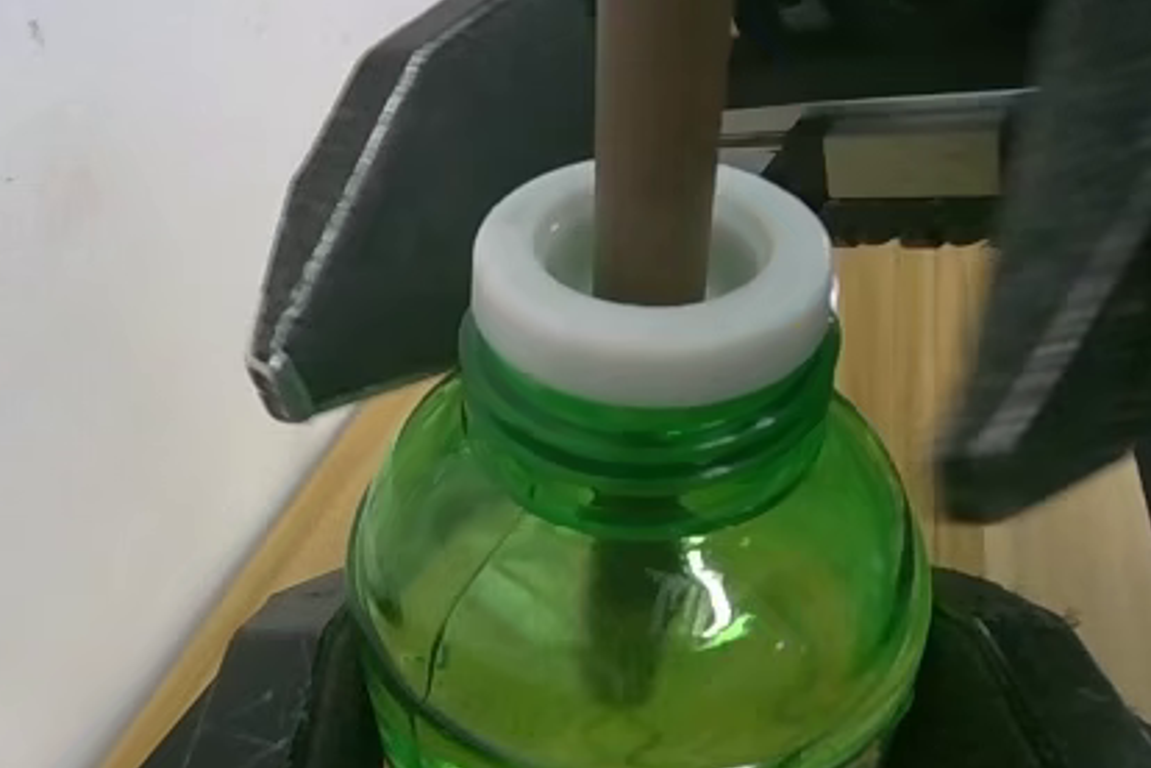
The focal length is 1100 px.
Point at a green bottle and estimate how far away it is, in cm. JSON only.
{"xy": [640, 577], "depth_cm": 6.8}
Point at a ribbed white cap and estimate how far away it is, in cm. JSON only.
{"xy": [729, 346], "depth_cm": 5.9}
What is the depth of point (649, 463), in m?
0.063
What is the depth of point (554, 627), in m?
0.070
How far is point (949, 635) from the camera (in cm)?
7.6
